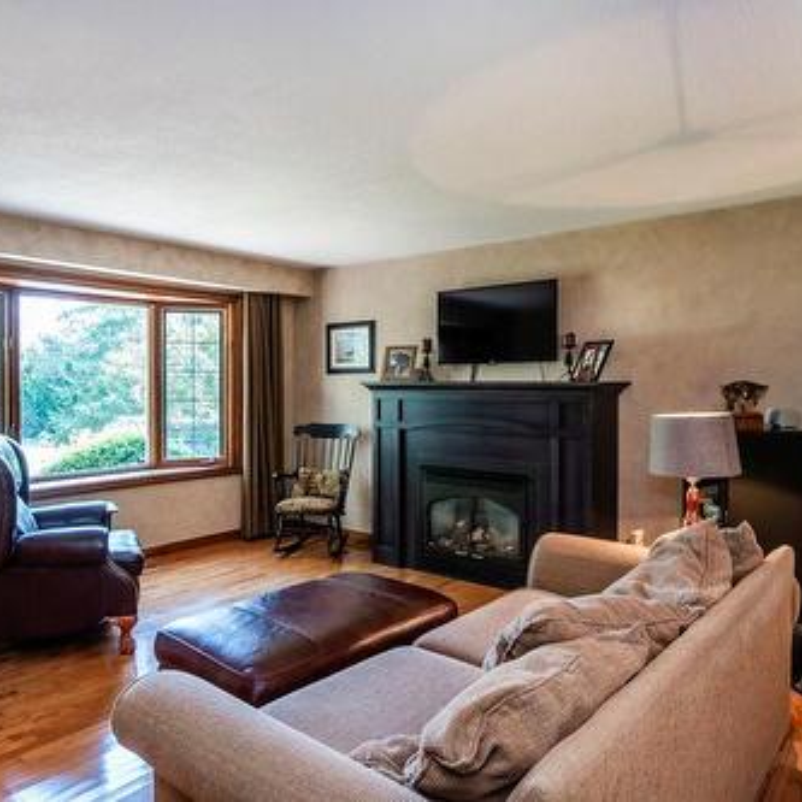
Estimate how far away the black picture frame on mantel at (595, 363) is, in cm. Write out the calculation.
Edge pixels: (599, 339), (583, 382)
Actual size ~ 29.0 cm
Size in the image = sqrt((599 - 583)**2 + (382 - 339)**2) = 46 px
Focal length ~ 670 px
Distance = focal length * actual size / size in the image = 670 * 29.0 / 46 = 422.4 cm
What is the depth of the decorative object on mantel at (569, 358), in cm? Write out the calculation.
Edge pixels: (570, 331), (570, 379)
Actual size ~ 30.8 cm
Size in the image = 379 - 331 = 48 px
Distance = focal length * actual size / size in the image = 670 * 30.8 / 48 = 429.9 cm
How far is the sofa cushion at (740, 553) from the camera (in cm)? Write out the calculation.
Edge pixels: (726, 526), (737, 582)
Actual size ~ 17.3 cm
Size in the image = sqrt((737 - 726)**2 + (582 - 526)**2) = 57 px
Distance = focal length * actual size / size in the image = 670 * 17.3 / 57 = 203.4 cm
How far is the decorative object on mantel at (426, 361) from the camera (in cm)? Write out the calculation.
Edge pixels: (424, 337), (425, 381)
Actual size ~ 32.8 cm
Size in the image = sqrt((425 - 424)**2 + (381 - 337)**2) = 44 px
Distance = focal length * actual size / size in the image = 670 * 32.8 / 44 = 499.5 cm
